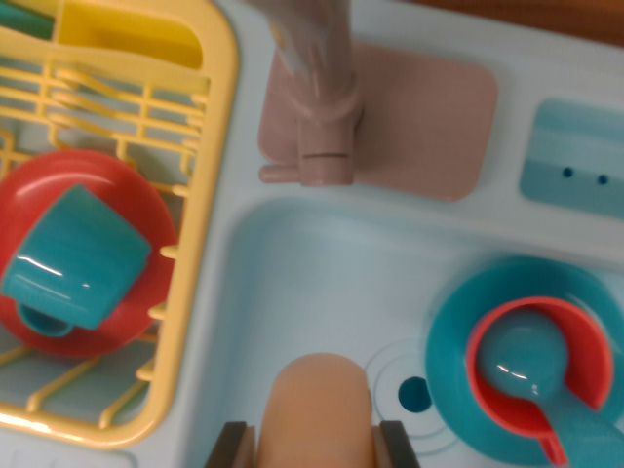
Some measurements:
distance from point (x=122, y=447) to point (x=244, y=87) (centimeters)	15
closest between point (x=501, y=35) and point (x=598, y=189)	point (x=501, y=35)
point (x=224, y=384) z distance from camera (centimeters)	29
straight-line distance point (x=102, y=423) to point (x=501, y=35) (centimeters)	22
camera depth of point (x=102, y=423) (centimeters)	24
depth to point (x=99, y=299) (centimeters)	25
